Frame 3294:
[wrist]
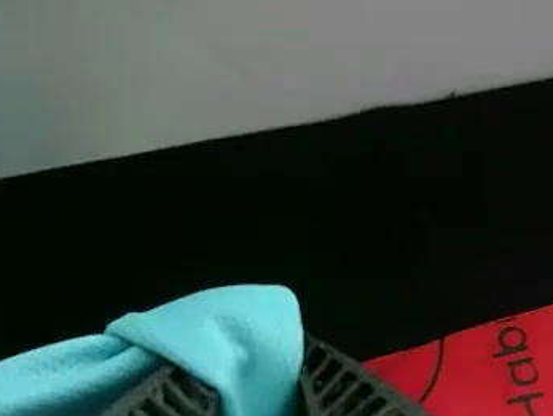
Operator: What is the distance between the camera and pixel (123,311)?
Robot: Close to 41.7 centimetres.
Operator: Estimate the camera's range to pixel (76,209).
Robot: Roughly 46.9 centimetres.
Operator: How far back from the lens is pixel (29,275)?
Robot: It's about 44.5 centimetres away.
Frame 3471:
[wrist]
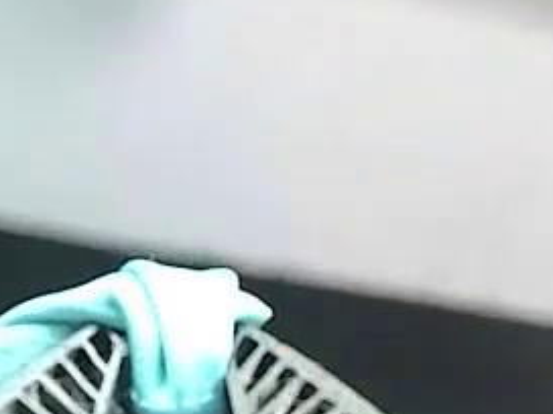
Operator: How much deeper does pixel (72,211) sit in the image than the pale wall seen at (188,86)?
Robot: By about 7.1 centimetres.
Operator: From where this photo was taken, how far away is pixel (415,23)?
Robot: Pixel (415,23) sits about 42.6 centimetres away.
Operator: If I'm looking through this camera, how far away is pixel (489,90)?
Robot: Close to 46.1 centimetres.
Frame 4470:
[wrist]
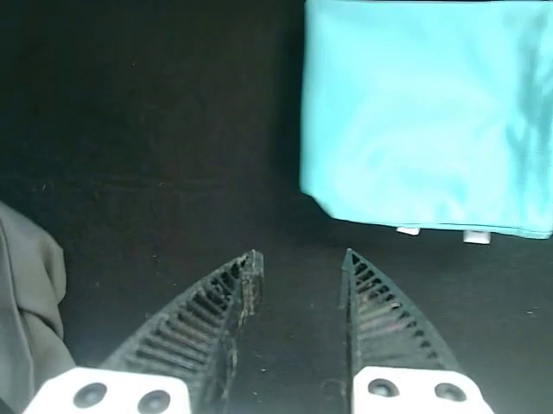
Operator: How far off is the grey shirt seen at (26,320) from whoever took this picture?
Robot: 25.3 centimetres or so.
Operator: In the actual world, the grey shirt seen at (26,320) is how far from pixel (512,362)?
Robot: approx 33.7 centimetres
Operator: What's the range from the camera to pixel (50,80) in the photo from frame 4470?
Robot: Roughly 27.8 centimetres.
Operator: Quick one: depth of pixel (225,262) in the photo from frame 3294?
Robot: 42.3 centimetres, roughly.
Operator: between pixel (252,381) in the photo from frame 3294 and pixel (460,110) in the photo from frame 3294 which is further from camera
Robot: My answer is pixel (460,110) in the photo from frame 3294.
